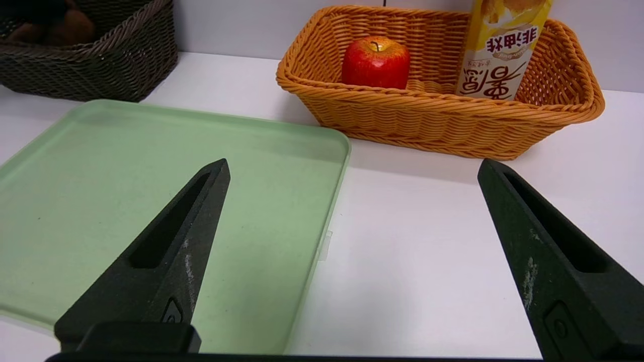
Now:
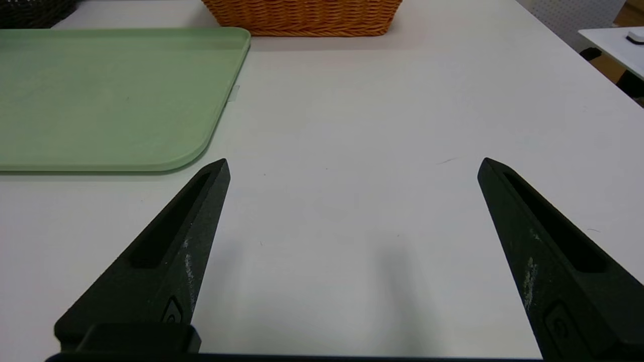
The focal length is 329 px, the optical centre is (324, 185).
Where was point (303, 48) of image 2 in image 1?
[410, 169]
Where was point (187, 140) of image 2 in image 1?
[269, 326]
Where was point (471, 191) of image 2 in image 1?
out of view
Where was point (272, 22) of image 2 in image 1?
[378, 131]
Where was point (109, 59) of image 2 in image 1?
[202, 158]
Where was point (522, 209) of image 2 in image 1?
on the gripper
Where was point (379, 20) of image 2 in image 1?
[513, 149]
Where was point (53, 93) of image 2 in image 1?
[144, 207]
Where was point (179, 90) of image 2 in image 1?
[267, 226]
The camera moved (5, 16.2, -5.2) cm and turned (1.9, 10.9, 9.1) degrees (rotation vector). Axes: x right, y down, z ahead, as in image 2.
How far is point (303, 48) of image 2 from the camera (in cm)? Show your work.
Match in image 1: (410, 169)
Lens distortion: small
Without the rotation = (410, 169) rotated by (-1.9, -10.9, -9.1) degrees = (343, 172)
Shift in y = 172 − 48 = 124 px
Pixels from centre = 172 − 185 = -13 px
Depth = (focal length × move down − pixels from centre × move ahead) ÷ shift = (329 × 16.2 − (-13) × (-5.2)) ÷ 124 = (5329.8 − 67.6) ÷ 124 = 5262.2 ÷ 124 = 42.4 cm
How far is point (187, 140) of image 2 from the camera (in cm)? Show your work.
Match in image 1: (269, 326)
Lens distortion: small
Without the rotation = (269, 326) rotated by (-1.9, -10.9, -9.1) degrees = (227, 358)
Shift in y = 358 − 140 = 218 px
Pixels from centre = 358 − 185 = 173 px
Depth = (focal length × move down − pixels from centre × move ahead) ÷ shift = (329 × 16.2 − 173 × (-5.2)) ÷ 218 = (5329.8 − (-899.6)) ÷ 218 = 6229.4 ÷ 218 = 28.6 cm
